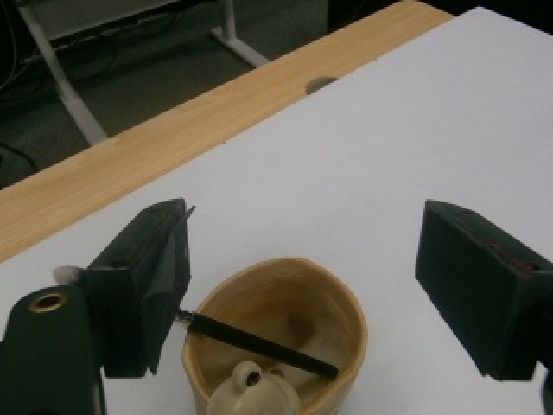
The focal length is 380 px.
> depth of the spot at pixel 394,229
Looks like 27.9 centimetres.
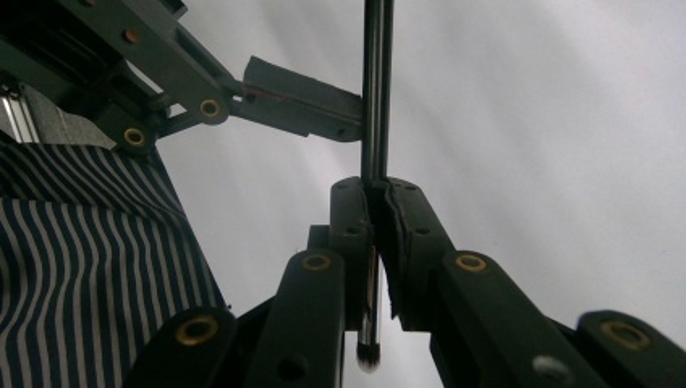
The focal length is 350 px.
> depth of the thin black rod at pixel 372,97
Looks like 8.4 centimetres.
